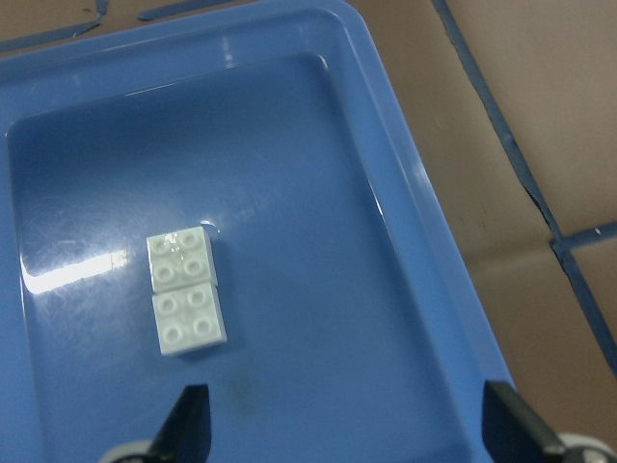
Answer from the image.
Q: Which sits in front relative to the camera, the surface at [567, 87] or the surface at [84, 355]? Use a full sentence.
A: Of the surface at [567, 87] and the surface at [84, 355], the lower depth value goes to the surface at [84, 355].
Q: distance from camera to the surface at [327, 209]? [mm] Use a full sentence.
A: The surface at [327, 209] lies at roughly 280 mm from the camera.
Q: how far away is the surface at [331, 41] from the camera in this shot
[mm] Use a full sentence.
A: Measured from the camera, the surface at [331, 41] is 302 mm away.
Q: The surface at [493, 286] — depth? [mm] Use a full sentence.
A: The distance between the lens and the surface at [493, 286] is 269 mm.
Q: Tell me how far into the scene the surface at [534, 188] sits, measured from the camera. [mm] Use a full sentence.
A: In this image, the depth of the surface at [534, 188] is roughly 289 mm.
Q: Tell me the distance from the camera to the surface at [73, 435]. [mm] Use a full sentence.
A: Along the camera's viewing axis, the surface at [73, 435] is 237 mm out.
